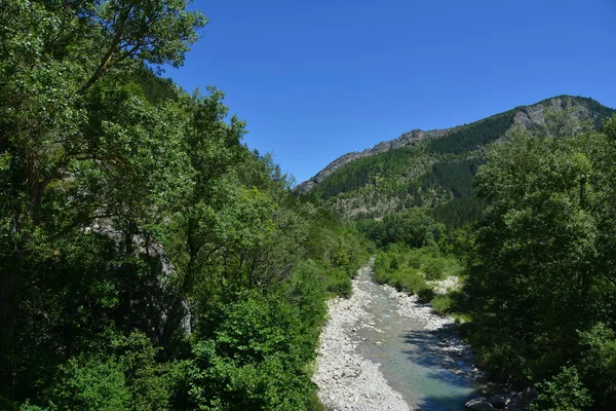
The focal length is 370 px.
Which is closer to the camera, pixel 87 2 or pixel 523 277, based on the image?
pixel 87 2

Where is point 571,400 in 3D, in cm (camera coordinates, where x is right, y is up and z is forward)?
(893, -660, 1244)

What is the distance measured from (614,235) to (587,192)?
10.9 feet

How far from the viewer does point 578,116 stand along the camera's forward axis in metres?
26.3

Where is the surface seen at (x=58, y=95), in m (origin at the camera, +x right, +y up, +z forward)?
(-5.17, 2.28, 7.59)

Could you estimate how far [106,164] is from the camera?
1071 cm

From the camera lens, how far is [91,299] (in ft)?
42.5

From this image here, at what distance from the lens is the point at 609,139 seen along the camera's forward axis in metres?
16.0

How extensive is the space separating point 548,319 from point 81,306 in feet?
57.5

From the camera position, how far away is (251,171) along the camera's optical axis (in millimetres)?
28922

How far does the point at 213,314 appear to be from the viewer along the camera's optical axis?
14609mm

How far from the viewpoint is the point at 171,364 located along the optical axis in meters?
13.1

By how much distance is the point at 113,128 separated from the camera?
352 inches

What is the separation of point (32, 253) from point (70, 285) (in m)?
1.64

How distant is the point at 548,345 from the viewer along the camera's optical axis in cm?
1628

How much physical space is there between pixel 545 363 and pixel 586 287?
350cm

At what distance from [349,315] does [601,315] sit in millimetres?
25246

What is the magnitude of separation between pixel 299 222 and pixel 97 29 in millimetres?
21393

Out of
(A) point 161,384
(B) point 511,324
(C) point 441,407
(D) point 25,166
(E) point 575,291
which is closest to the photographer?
(D) point 25,166

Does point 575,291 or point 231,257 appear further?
point 231,257

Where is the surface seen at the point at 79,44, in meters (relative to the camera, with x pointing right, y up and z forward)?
(-6.75, 4.74, 10.83)

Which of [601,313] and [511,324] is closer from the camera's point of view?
[601,313]

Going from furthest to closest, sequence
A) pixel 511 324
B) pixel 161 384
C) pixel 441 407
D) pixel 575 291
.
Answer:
pixel 511 324
pixel 441 407
pixel 575 291
pixel 161 384
